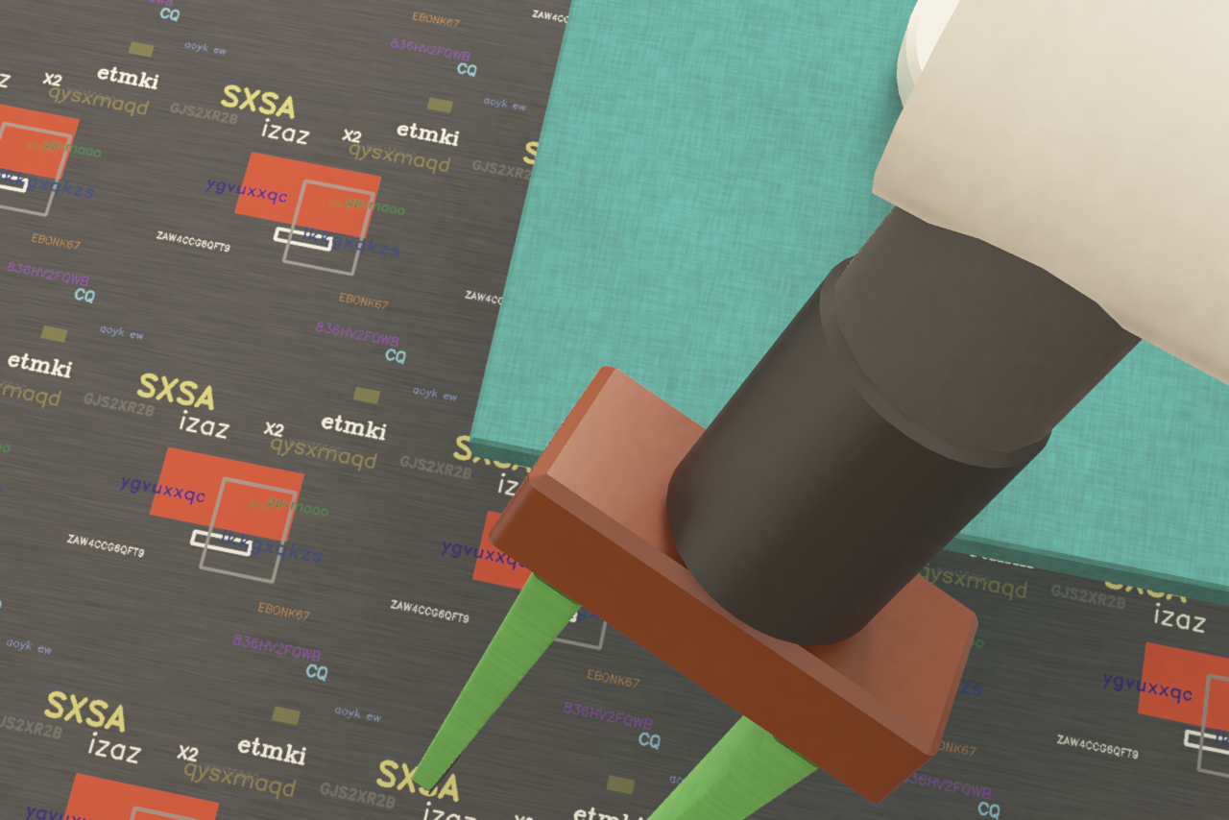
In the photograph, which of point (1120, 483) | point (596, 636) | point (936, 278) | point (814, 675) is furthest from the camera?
point (596, 636)

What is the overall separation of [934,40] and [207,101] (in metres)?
1.151

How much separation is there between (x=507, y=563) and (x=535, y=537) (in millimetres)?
1248

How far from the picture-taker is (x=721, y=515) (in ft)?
1.360

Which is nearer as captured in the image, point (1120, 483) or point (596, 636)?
point (1120, 483)

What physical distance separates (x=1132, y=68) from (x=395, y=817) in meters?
1.397

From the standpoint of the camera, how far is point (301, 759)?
1.628 m

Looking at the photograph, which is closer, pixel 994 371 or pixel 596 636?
pixel 994 371

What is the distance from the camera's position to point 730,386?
0.801 metres

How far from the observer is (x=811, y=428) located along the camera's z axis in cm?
38.8

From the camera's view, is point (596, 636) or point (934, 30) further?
point (596, 636)

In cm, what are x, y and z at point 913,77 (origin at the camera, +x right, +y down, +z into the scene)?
(13.4, -14.9, 80.9)

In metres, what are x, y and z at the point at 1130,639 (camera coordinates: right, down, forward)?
(0.474, 0.211, 1.660)

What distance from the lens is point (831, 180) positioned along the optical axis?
32.63 inches

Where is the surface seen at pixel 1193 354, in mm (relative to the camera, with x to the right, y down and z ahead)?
(110, -10, 342)

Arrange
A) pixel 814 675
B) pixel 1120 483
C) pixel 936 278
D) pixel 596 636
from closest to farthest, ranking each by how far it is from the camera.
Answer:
pixel 936 278, pixel 814 675, pixel 1120 483, pixel 596 636

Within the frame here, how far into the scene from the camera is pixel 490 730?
64.40 inches

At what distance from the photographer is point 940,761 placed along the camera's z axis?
1629mm

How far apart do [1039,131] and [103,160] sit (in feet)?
5.230

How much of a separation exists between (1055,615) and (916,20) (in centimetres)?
96.6

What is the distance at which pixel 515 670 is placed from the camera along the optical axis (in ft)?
1.596

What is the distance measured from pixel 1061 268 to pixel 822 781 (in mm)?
1339

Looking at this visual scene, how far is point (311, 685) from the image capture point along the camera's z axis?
164.7 centimetres
